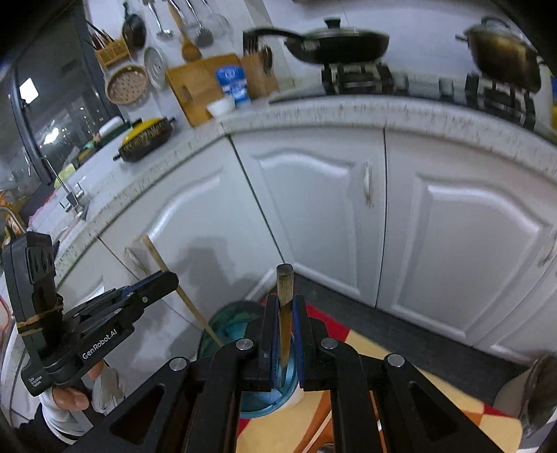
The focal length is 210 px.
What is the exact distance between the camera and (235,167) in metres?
0.637

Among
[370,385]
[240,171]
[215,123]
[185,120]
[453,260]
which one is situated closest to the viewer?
[370,385]

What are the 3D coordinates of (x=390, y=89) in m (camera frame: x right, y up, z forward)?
(0.243, 0.352, 0.333)

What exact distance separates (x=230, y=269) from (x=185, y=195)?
32.7 cm

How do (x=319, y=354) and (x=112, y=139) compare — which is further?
(x=112, y=139)

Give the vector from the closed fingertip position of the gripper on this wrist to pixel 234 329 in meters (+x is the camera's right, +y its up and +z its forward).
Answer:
(-0.056, -0.062, 0.112)

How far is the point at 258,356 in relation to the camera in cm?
7.4

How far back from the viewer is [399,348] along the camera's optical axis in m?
0.627

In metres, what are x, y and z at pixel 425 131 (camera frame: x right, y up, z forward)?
(0.219, 0.176, 0.235)

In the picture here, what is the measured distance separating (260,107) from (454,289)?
70.2cm

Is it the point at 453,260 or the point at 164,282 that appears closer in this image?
the point at 164,282

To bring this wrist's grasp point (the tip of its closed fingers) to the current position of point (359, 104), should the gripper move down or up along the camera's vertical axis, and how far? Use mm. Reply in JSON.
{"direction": "up", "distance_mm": 270}

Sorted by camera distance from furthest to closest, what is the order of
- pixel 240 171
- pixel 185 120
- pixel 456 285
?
pixel 185 120, pixel 240 171, pixel 456 285

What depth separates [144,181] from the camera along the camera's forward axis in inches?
16.41

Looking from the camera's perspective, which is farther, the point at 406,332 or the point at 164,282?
the point at 406,332

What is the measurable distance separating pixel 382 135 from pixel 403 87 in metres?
0.138

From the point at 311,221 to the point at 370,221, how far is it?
0.654 ft

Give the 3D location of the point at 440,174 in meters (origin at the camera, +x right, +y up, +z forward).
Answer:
(0.280, 0.127, 0.284)

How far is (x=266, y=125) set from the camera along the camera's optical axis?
43.5 cm

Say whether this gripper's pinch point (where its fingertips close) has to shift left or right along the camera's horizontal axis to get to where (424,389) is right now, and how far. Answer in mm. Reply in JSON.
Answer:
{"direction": "right", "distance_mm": 46}

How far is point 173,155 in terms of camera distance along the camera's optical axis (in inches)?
17.77

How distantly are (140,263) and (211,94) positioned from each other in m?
0.685

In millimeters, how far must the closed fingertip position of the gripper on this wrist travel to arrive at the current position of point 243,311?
113

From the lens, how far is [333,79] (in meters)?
0.516

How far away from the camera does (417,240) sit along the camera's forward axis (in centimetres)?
42.0

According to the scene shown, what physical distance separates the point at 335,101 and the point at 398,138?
0.422 ft

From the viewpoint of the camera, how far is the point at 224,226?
2.230ft
